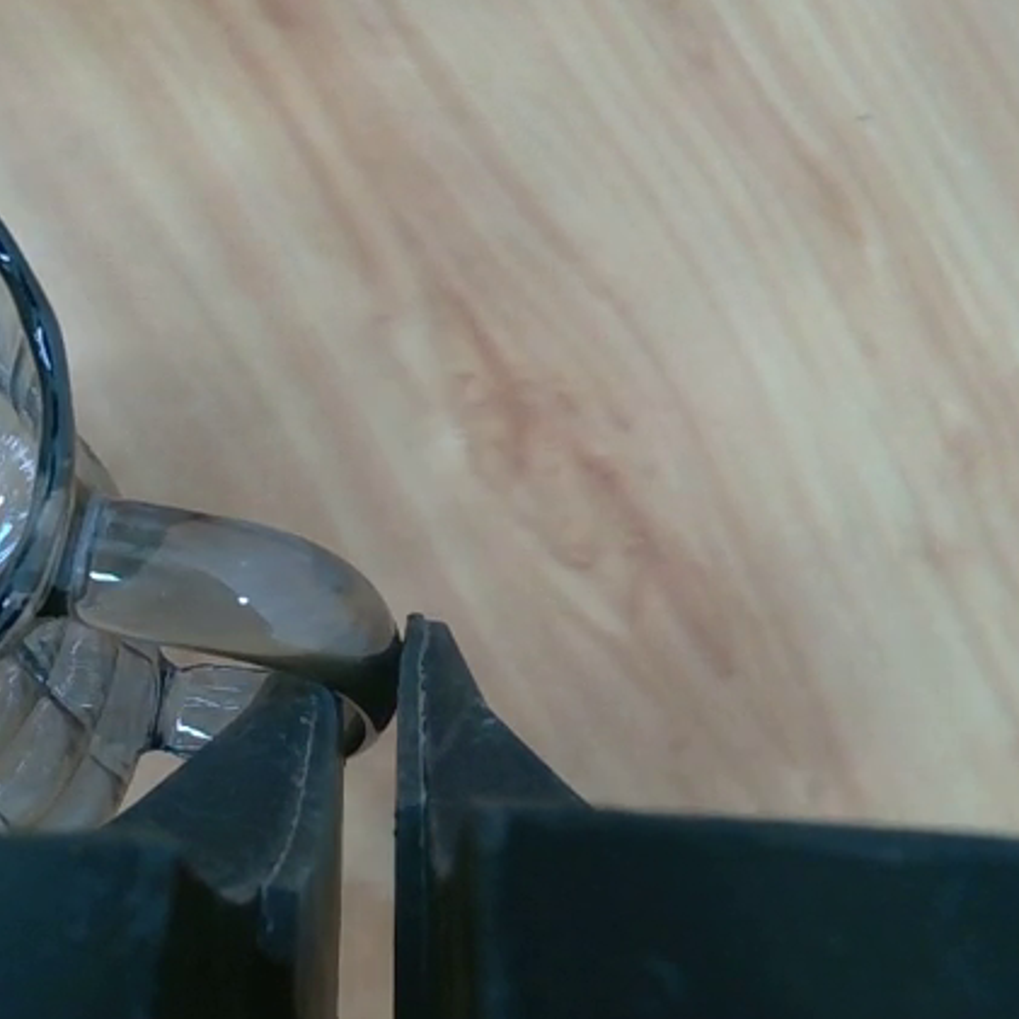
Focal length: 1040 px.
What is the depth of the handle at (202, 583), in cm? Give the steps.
True size: about 3.9 cm
Edge pixels: (81, 525), (394, 677)
Apparent size = sqrt((394 - 81)^2 + (677 - 525)^2) = 348 px
Depth = focal length * true size / apparent size = 1040 * 3.9 / 348 = 11.7 cm
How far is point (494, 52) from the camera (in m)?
0.215
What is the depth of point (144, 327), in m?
0.199
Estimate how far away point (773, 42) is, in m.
0.226
